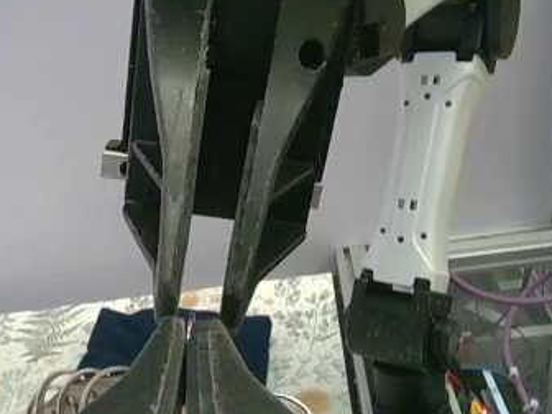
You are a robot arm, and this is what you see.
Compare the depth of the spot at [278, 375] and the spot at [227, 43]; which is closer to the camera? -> the spot at [227, 43]
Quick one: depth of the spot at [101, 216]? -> around 866 mm
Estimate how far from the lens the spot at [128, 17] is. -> around 753 mm
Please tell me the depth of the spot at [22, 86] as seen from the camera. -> around 785 mm
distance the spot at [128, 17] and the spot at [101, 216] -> around 270 mm
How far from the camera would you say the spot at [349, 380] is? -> around 662 mm
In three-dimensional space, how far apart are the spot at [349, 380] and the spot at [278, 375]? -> around 75 mm
